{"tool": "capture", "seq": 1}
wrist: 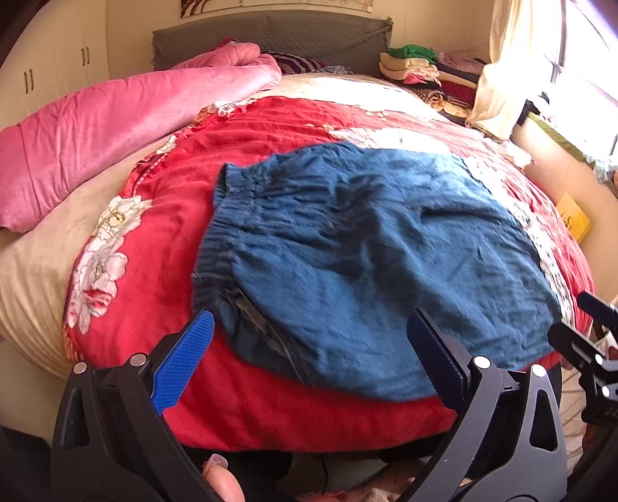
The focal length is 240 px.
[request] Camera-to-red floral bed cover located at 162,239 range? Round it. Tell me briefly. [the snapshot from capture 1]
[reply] Depth: 9 in.
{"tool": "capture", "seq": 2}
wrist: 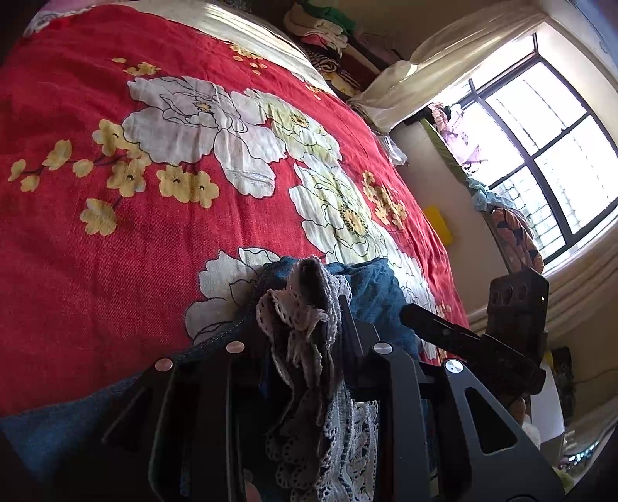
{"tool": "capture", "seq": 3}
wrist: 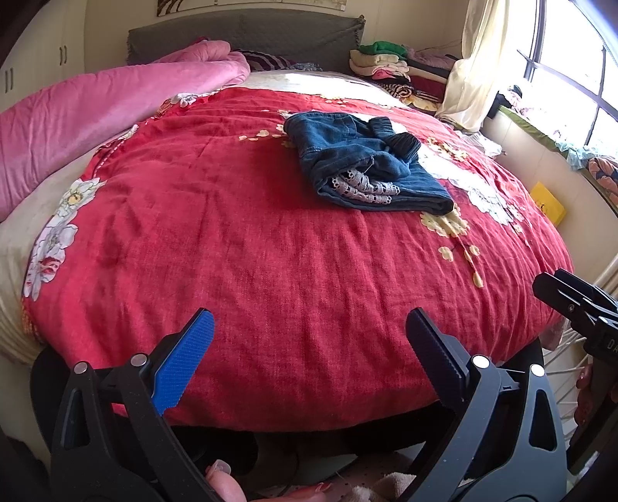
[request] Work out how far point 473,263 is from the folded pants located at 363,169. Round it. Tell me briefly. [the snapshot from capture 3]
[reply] About 6 in.
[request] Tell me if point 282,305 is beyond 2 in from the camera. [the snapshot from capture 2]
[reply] Yes
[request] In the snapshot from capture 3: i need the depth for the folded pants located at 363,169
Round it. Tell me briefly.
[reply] Looks like 9 in.
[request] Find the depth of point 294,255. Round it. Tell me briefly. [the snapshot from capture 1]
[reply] Point 294,255 sits about 8 in away.
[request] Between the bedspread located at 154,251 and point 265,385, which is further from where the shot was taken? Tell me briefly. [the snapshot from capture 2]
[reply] Farther: the bedspread located at 154,251
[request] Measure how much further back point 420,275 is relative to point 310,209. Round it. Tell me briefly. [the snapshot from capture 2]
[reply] Close to 4 in.
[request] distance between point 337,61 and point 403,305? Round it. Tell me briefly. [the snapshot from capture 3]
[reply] approx 86 in
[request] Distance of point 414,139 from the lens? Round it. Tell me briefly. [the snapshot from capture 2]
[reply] About 64 in from the camera.
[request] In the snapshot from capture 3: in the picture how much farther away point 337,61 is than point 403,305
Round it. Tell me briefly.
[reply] About 56 in.
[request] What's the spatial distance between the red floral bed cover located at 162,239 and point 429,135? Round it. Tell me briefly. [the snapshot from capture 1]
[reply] I get 24 in.
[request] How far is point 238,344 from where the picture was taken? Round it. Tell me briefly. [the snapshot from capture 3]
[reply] About 6 in.
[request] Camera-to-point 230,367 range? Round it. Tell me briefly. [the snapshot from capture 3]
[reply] Approximately 5 in.
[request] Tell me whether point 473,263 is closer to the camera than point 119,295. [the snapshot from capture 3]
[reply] No
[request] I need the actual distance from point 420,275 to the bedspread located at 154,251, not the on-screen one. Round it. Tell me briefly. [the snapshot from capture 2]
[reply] I get 13 in.
